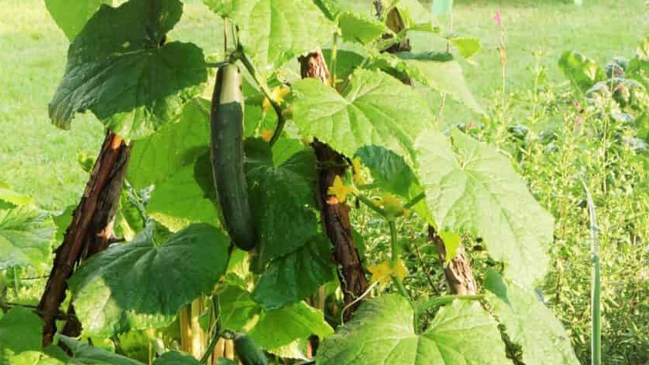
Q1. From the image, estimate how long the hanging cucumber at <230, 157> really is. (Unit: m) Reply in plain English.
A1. Along its longest axis, the hanging cucumber at <230, 157> measures 0.21 m.

